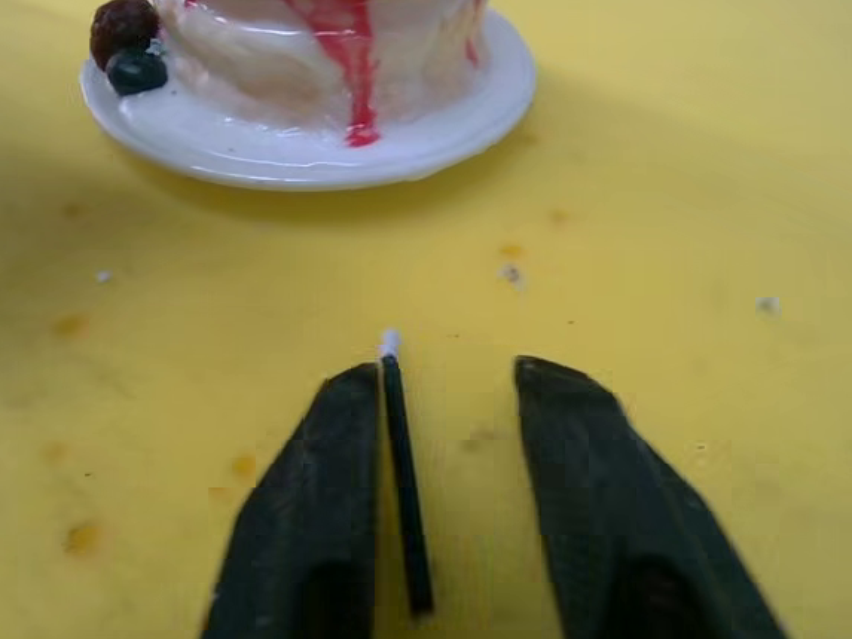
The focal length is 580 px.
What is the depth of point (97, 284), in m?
0.115
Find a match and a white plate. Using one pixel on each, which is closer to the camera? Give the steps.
Match: pixel (405, 470), depth ≈ 9.2 cm
White plate: pixel (312, 141), depth ≈ 12.7 cm
Compare the depths: 9.2 < 12.7
Answer: match
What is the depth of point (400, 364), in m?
0.106
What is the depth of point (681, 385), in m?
0.105
